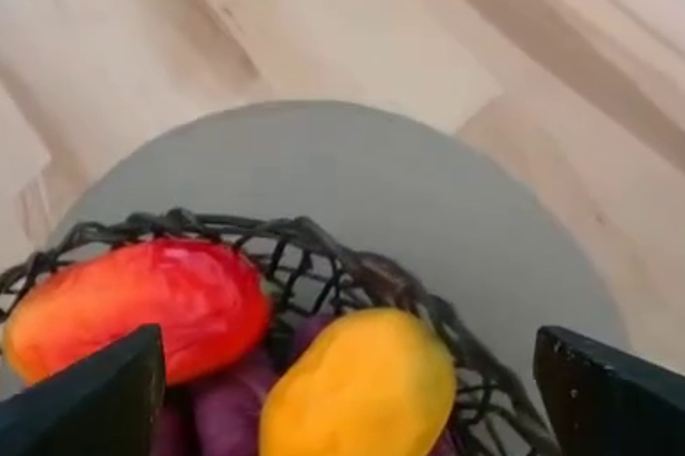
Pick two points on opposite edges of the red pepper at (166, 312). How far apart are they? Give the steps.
Actual size ≈ 10.1 cm
Edge pixels: (11, 312), (268, 312)
Size in the image = 268 - 11 = 257 px
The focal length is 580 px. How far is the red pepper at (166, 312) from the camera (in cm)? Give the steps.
Depth = focal length * actual size / size in the image = 580 * 10.1 / 257 = 22.8 cm
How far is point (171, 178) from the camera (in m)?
0.354
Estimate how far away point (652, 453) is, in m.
0.077
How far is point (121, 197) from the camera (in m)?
0.362
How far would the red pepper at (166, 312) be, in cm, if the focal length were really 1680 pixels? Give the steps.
Depth = focal length * actual size / size in the image = 1680 * 10.1 / 257 = 66.0 cm
